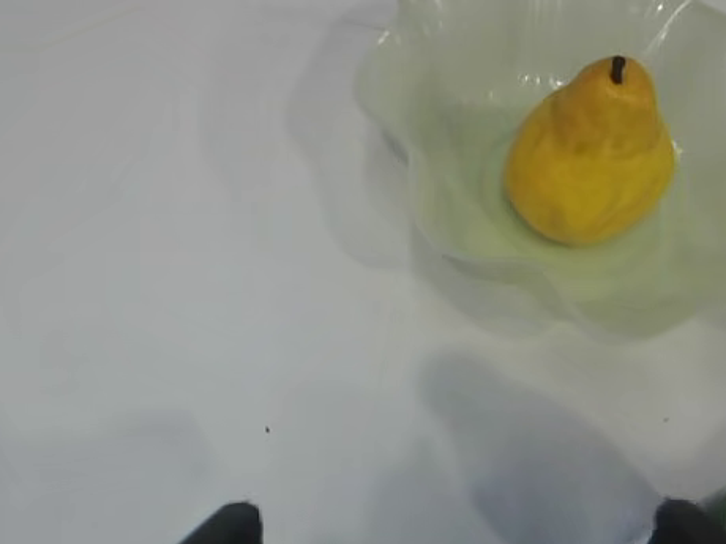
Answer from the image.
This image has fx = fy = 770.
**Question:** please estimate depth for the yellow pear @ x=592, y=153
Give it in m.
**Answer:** 0.314 m

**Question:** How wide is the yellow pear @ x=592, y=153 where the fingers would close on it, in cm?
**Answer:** 7.0 cm

